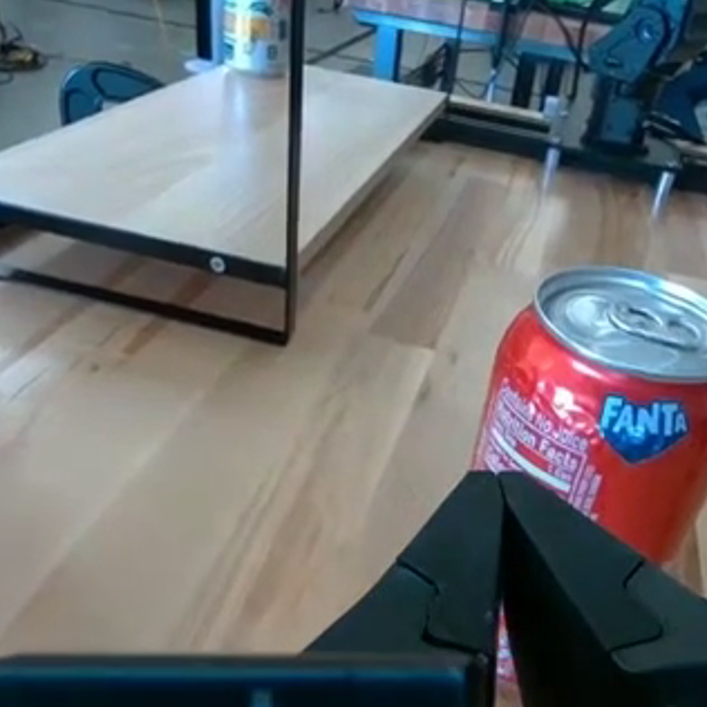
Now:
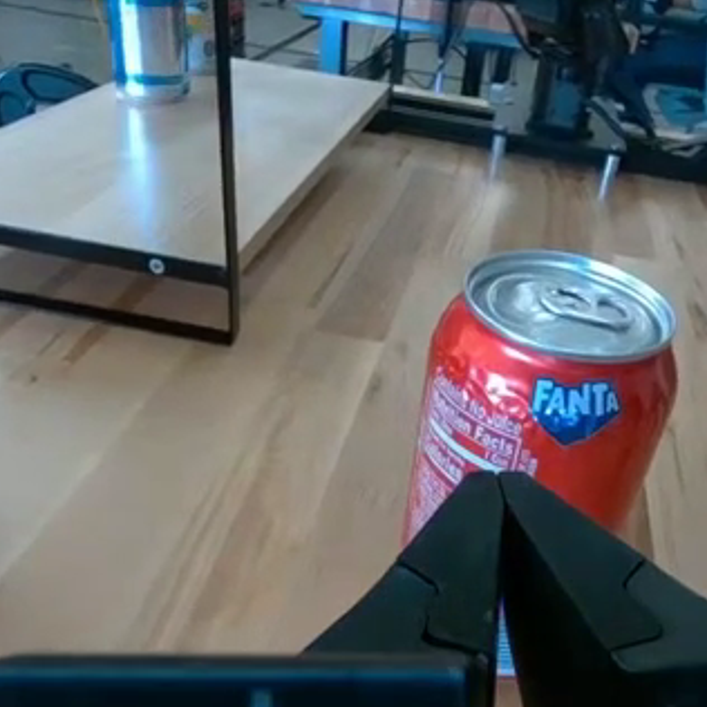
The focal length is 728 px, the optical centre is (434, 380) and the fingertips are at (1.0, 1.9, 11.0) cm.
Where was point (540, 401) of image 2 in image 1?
[608, 418]
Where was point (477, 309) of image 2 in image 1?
[547, 322]
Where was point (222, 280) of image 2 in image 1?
[281, 281]
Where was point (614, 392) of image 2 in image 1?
[683, 413]
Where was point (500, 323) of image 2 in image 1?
[569, 337]
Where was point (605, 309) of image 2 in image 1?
[675, 329]
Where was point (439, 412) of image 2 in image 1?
[503, 424]
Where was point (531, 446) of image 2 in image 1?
[596, 462]
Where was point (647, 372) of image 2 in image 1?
out of view
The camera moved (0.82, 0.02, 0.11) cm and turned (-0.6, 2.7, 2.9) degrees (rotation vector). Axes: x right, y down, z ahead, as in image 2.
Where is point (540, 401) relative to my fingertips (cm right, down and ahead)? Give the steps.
Match in image 1: (608, 418)
Lens distortion: small
Without the rotation = (608, 418) rotated by (0.6, -2.7, -2.9) degrees = (574, 402)
Parallax in x = 574 - 540 = 34 px
Pixels from centre = 574 - 434 = 140 px
Depth = (focal length * move right - pixels from centre * move ahead) / parallax = (728 * 0.82 - 140 * 0.11) / 34 = (596.96 - 15.4) / 34 = 581.56 / 34 = 17.1 cm
Right of the camera = (x - centre x) * depth / focal length = (540 - 434) * 17.1 / 728 = 2.5 cm
Down from the camera = (y - centre y) * depth / focal length = (401 - 380) * 17.1 / 728 = 0.5 cm
From the fingertips = (right, down, depth) - fingertips = (2.5, 0.5, 17.1) - (1.0, 1.9, 11.0) = (1.5, -1.4, 6.1) cm
Would the fingertips close on that exact spot? no
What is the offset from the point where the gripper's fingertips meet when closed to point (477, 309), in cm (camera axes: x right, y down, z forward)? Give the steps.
Match in image 1: (547, 322)
Lens distortion: small
Without the rotation = (547, 322) rotated by (0.6, -2.7, -2.9) degrees = (509, 310)
Parallax in x = 509 - 477 = 32 px
Pixels from centre = 509 - 434 = 75 px
Depth = (focal length * move right - pixels from centre * move ahead) / parallax = (728 * 0.82 - 75 * 0.11) / 32 = (596.96 - 8.25) / 32 = 588.71 / 32 = 18.4 cm
Right of the camera = (x - centre x) * depth / focal length = (477 - 434) * 18.4 / 728 = 1.1 cm
Down from the camera = (y - centre y) * depth / focal length = (309 - 380) * 18.4 / 728 = -1.8 cm
From the fingertips = (right, down, depth) - fingertips = (1.1, -1.8, 18.4) - (1.0, 1.9, 11.0) = (0.1, -3.7, 7.4) cm
Would the fingertips close on that exact spot? no
